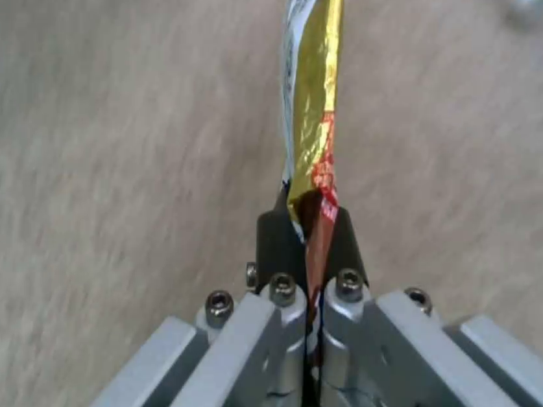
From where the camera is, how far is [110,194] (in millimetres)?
179

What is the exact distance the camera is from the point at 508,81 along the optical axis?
0.220 meters

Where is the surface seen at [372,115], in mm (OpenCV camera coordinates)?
(65, -42, 205)

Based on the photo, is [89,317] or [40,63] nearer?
[89,317]

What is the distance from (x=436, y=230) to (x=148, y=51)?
20.3 centimetres

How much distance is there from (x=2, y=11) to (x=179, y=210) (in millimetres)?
186

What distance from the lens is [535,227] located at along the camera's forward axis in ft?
0.595

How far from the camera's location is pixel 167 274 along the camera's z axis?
164 mm

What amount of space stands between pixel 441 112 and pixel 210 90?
0.497 ft

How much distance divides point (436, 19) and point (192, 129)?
19.1 cm

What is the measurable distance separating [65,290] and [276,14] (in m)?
0.191

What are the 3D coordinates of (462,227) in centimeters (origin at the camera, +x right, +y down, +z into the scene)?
(10.8, 1.0, 17.9)

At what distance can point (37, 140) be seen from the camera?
189mm

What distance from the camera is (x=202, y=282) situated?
0.163 m

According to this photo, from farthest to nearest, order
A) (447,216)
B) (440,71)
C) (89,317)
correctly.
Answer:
(440,71)
(447,216)
(89,317)

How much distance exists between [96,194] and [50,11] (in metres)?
0.129

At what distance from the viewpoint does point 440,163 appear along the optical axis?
19.4cm

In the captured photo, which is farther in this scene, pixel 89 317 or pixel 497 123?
pixel 497 123

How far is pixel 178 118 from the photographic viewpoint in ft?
0.651

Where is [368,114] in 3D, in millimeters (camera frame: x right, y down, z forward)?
(63, -43, 205)

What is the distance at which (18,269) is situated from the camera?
162mm

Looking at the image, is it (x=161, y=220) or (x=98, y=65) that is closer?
(x=161, y=220)

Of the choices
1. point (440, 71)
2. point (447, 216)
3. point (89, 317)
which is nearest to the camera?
point (89, 317)
